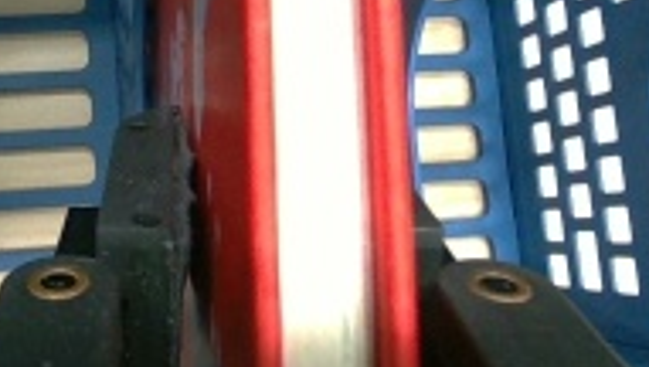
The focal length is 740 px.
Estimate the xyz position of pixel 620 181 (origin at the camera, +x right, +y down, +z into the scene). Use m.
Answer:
(0.099, -0.001, 0.279)

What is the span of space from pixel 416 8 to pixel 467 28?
0.12 metres

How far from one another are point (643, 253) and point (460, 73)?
0.11m

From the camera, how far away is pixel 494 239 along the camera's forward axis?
13.20 inches

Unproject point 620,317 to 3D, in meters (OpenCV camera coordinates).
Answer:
(0.099, 0.046, 0.283)

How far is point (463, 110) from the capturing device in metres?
0.34

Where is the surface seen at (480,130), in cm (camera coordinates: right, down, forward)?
(6.5, -2.3, 33.7)

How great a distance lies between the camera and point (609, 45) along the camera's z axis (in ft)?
0.90

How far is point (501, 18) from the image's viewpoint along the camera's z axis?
0.33 meters

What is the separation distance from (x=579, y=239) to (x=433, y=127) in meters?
0.07

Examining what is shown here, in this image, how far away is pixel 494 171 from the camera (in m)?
0.34

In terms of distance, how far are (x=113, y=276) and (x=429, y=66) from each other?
27.4 cm

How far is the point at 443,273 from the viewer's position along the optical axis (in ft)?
0.27

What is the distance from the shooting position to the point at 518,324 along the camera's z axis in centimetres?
7.3

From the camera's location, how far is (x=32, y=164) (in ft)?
0.92

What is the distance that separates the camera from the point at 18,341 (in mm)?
63

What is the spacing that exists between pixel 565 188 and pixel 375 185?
0.840 ft
